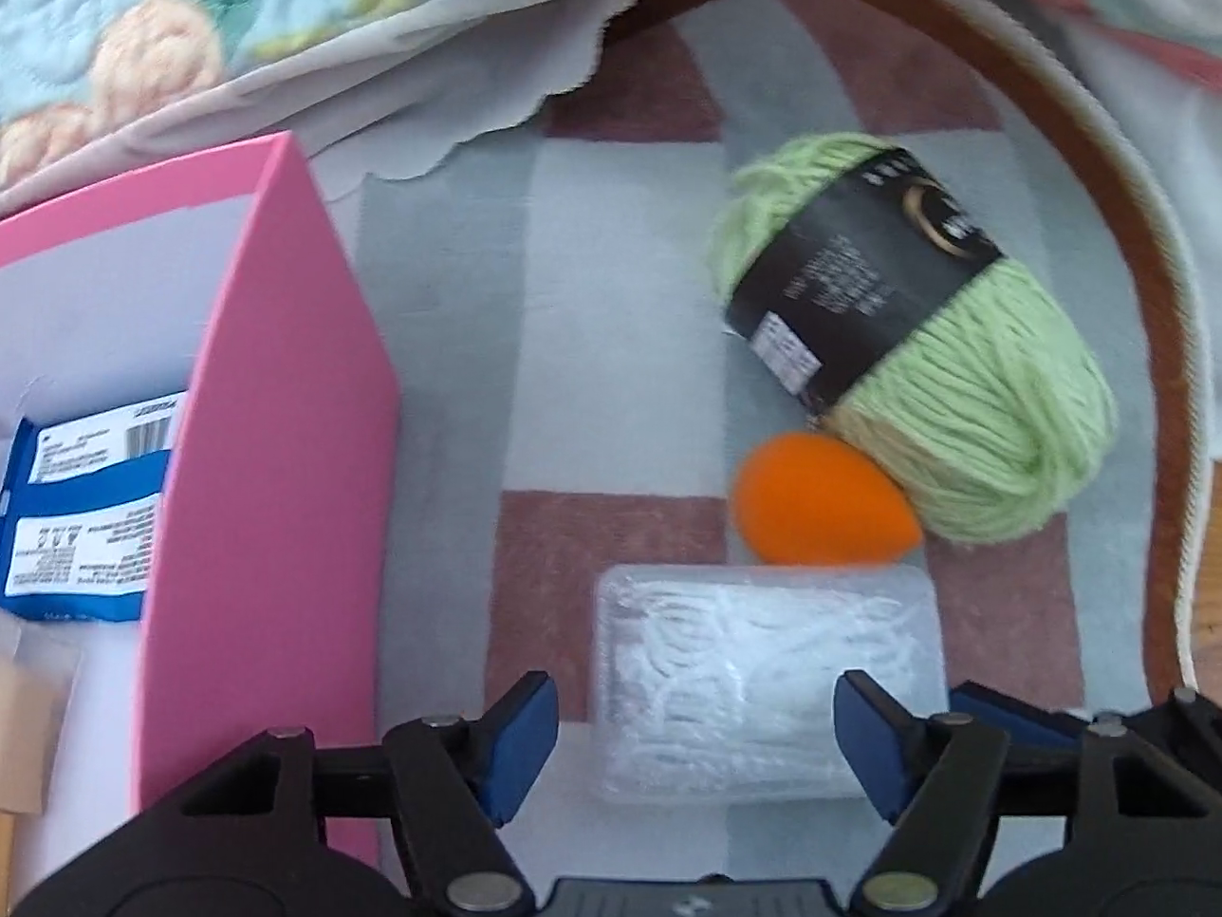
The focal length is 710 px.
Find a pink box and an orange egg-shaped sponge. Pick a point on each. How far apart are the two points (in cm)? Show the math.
Pink box: pixel (272, 468), depth ≈ 11.9 cm
Orange egg-shaped sponge: pixel (816, 499), depth ≈ 17.6 cm
Offset in the image plane ≈ 11.2 cm
Depth offset = 17.6 − 11.9 = 5.7 cm
Total distance = √(offset in the image plane² + depth offset²) = √(11.2² + 5.7²) = 12.6 cm
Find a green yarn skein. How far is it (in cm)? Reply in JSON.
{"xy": [926, 353], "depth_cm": 15.4}
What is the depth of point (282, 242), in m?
0.117
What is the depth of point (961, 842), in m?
0.066
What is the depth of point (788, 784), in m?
0.159
